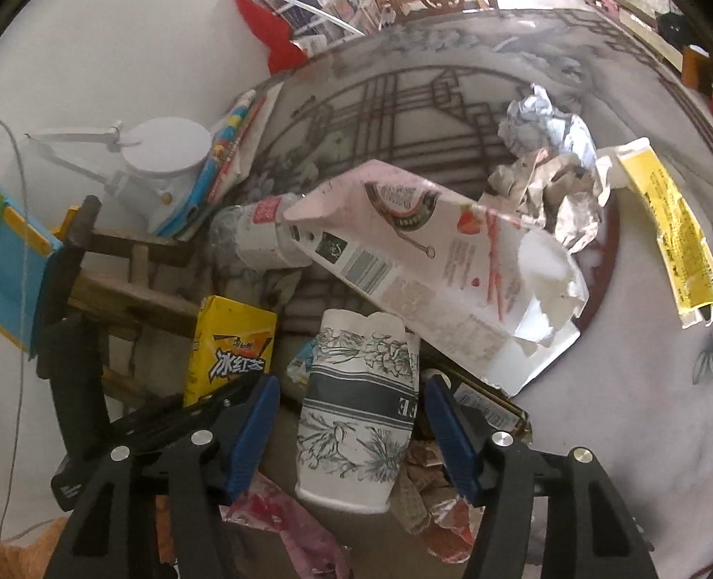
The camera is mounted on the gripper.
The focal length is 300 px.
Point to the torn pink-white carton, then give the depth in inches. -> column 428, row 253, 5.1in
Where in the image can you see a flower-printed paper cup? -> column 361, row 349
